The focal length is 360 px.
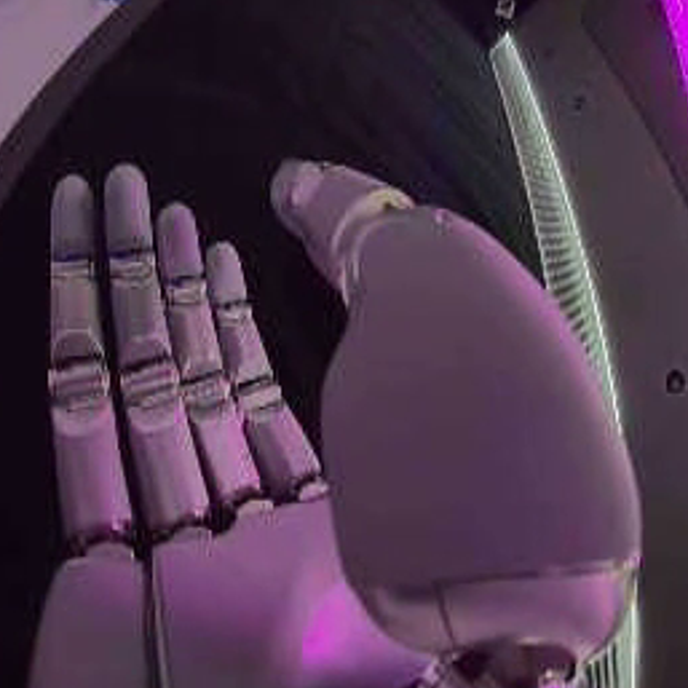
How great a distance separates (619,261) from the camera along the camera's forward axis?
1313 mm

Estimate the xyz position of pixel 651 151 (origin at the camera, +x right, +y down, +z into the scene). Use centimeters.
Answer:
(142.2, -65.6, 119.7)

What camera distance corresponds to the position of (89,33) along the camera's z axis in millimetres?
189

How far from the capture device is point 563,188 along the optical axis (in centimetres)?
161.1

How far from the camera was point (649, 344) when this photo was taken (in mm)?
1158

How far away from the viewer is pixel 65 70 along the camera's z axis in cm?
20.2

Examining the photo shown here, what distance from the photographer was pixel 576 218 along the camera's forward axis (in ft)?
5.023

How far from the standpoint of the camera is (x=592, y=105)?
4.903 ft

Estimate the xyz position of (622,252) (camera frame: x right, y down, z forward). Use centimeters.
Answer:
(124.3, -28.9, 130.8)

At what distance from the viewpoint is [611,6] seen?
1345 mm

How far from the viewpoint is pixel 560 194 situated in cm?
160.7
